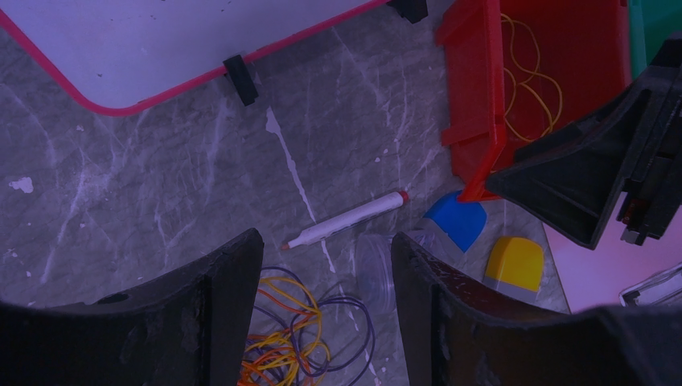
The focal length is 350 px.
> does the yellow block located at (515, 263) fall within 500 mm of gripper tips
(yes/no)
yes
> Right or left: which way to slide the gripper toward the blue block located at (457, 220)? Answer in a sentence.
Compared with the jaws, the blue block located at (457, 220) is off to the right.
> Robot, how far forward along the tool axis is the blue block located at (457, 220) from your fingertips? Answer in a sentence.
For the fingertips to be even with the blue block located at (457, 220), the arm must advance 85 mm.
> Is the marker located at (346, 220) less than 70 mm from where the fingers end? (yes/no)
no
